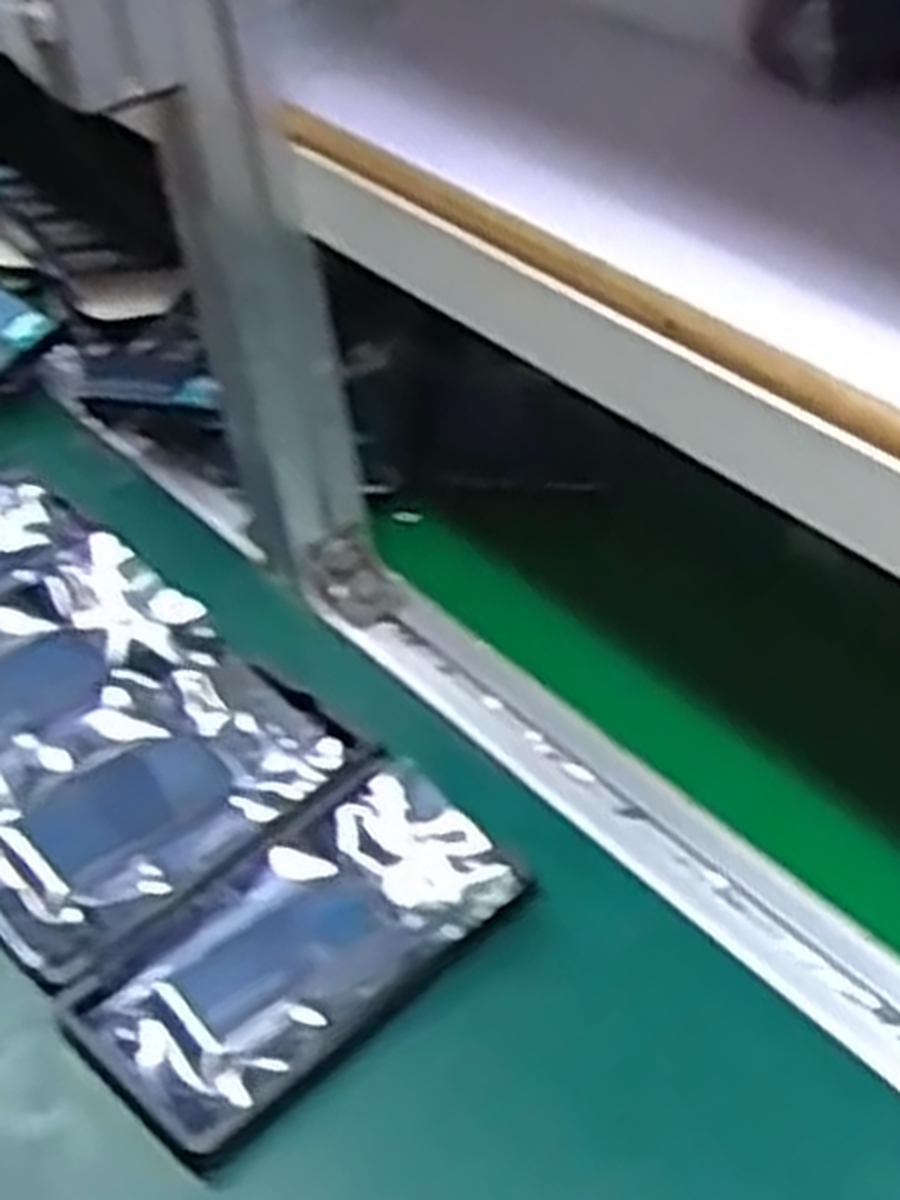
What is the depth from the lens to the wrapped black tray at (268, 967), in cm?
58.7
